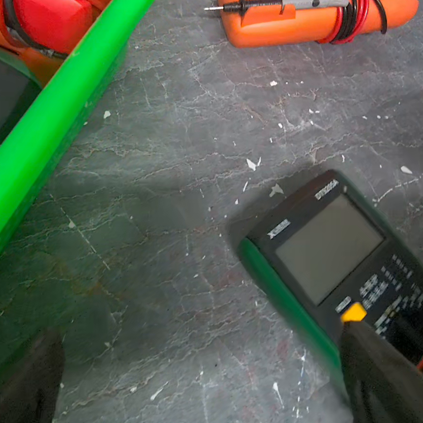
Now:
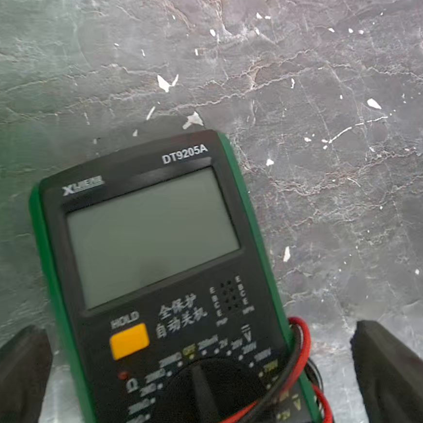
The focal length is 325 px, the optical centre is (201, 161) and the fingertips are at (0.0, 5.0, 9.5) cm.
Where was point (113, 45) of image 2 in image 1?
[213, 139]
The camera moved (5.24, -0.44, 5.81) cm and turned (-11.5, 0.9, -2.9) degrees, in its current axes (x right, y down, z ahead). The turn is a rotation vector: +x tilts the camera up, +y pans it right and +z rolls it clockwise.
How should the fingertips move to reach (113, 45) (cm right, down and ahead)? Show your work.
Match in image 1: (213, 139)
Lens distortion: small
With the camera's turn undone = (213, 139) rotated by (11.5, -0.9, 2.9) degrees = (211, 72)
Parallax in x = 211 - 113 = 98 px
Pixels from centre = 211 - 201 = 10 px
Depth = (focal length * move right - pixels from centre * move ahead) / parallax = (325 * 5.24 - 10 * 5.81) / 98 = (1703 - 58.1) / 98 = 1644.9 / 98 = 16.8 cm
Right of the camera ≈ -4.5 cm
Down from the camera ≈ -5.6 cm
Offset = (right, down, depth) - fingertips = (-4.5, -5.6, 16.8) - (0.0, 5.0, 9.5) = (-4.5, -10.6, 7.3) cm
Between the fingers? no
